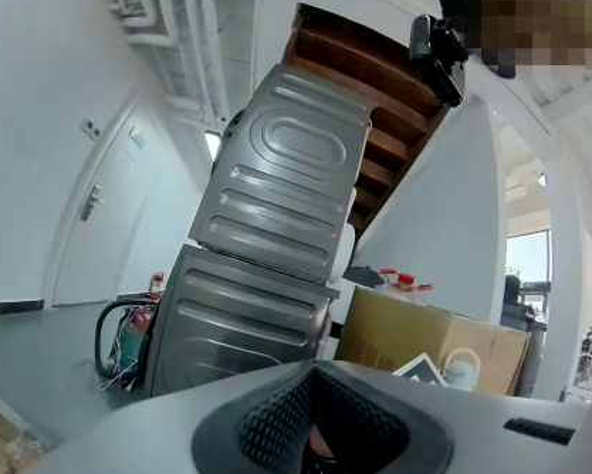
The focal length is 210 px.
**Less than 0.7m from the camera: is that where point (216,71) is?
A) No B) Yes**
A

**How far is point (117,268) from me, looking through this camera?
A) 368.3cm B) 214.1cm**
B

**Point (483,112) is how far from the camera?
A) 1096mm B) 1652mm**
A

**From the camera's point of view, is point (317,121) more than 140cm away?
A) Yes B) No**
B

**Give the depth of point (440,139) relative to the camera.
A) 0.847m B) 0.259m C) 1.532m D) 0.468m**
C

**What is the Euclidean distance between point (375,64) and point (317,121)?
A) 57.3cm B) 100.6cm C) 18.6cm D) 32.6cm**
B

